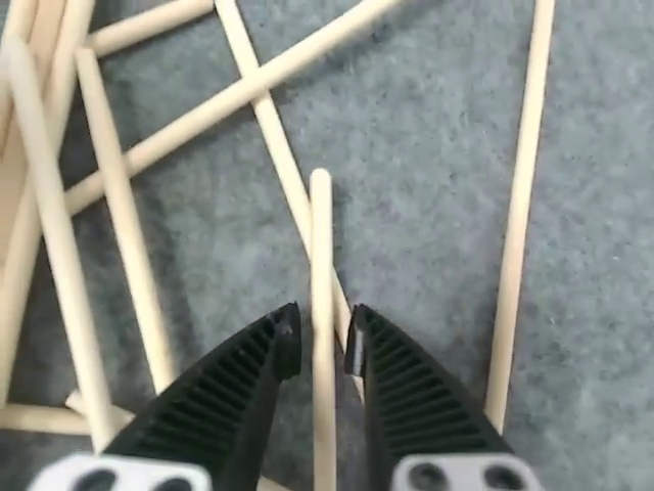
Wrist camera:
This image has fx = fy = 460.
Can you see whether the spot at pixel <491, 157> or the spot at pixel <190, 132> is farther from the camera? The spot at pixel <491, 157>.
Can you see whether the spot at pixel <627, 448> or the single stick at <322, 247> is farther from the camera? The spot at pixel <627, 448>.
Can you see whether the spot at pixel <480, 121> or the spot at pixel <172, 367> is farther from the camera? The spot at pixel <480, 121>.
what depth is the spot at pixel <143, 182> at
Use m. 0.139 meters.
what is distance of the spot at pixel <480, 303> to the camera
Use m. 0.156 meters.
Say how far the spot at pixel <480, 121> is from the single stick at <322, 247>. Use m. 0.073 meters.
